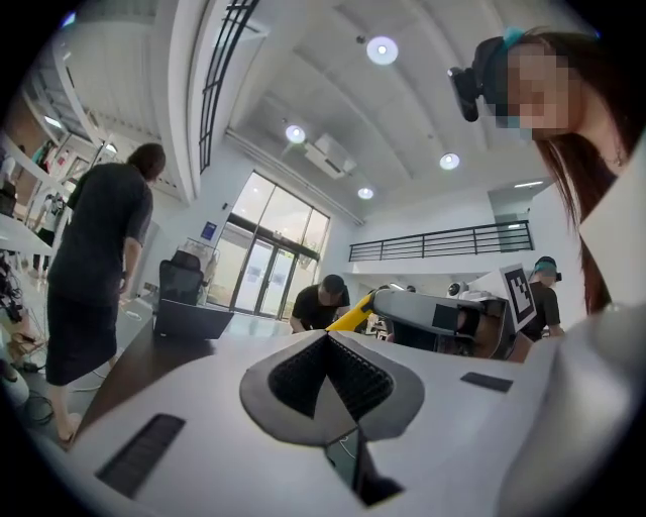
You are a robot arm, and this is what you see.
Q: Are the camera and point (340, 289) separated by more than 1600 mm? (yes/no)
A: No
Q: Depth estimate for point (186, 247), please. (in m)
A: 2.800 m from the camera.
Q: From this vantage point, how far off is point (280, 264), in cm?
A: It's about 474.0 cm away.
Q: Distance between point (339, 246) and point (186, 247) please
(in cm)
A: Roughly 503.3 cm in a straight line.
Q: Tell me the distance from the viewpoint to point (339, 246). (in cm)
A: It's roughly 610.2 cm from the lens.
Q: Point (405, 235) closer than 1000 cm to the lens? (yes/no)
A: Yes
